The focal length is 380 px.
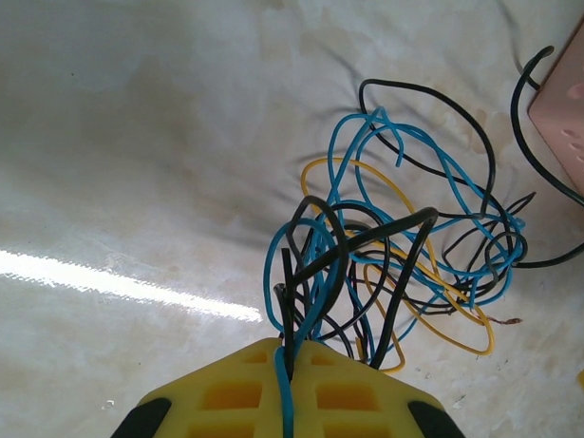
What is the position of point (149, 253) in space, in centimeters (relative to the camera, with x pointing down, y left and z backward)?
(1.3, 5.4, -14.0)

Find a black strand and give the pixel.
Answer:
[291, 349]

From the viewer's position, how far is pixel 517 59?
0.657ft

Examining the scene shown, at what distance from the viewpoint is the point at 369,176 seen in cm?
17.8

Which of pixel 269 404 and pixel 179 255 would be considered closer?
pixel 269 404

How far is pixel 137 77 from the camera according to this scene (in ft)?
0.393

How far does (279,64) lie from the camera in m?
0.141

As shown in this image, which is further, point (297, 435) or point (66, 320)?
point (66, 320)

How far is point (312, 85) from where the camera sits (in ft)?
0.491

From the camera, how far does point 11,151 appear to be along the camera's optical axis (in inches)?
4.33

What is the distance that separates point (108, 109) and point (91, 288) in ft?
0.209

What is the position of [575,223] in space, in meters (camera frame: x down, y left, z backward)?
(0.004, -0.222, -0.292)

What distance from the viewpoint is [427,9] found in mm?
164

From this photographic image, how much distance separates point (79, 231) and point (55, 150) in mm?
28

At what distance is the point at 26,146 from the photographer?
11.1 cm

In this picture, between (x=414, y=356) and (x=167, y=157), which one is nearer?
(x=167, y=157)

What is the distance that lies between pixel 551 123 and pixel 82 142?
23.3 centimetres

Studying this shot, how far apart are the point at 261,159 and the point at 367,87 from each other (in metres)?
0.057
